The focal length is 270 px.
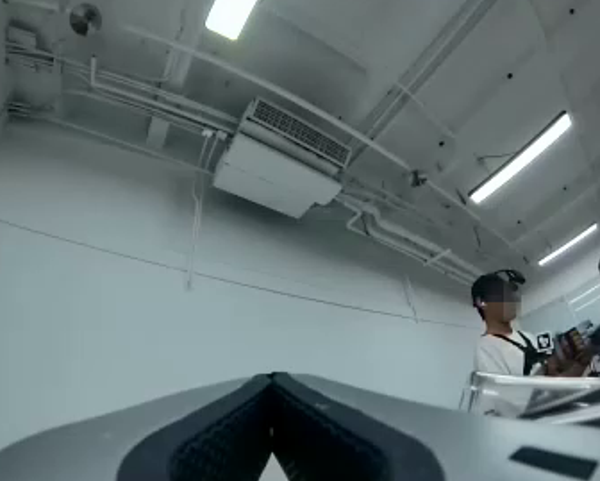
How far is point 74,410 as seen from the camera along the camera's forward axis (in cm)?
92.3

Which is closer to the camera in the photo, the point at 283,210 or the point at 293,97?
the point at 293,97

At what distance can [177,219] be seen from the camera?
192.3cm

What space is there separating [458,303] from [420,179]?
2772mm

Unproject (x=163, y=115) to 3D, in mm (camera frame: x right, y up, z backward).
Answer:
(-1020, 971, -1781)

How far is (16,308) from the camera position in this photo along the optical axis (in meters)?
0.964

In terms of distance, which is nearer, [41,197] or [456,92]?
[41,197]

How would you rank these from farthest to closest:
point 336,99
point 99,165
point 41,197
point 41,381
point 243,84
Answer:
point 336,99, point 243,84, point 99,165, point 41,197, point 41,381

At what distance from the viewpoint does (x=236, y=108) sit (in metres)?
2.173

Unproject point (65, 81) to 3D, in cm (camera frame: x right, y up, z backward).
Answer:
(-169.9, 121.5, -137.6)

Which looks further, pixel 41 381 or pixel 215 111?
pixel 215 111

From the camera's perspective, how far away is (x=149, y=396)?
3.908 ft

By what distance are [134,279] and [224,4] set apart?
5.500 feet

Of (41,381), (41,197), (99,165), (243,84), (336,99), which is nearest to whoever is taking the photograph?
(41,381)

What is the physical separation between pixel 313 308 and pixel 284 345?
46.4 centimetres

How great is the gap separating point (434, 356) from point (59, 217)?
3.833m

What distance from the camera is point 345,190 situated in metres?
2.450

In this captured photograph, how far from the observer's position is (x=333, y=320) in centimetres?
229.4

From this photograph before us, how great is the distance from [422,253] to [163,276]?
2.766 meters

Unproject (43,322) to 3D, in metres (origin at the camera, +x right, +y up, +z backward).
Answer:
(-1.366, -0.452, -1.032)

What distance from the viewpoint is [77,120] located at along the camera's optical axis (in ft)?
5.545

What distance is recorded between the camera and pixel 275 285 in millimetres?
2142

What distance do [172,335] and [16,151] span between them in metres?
1.863
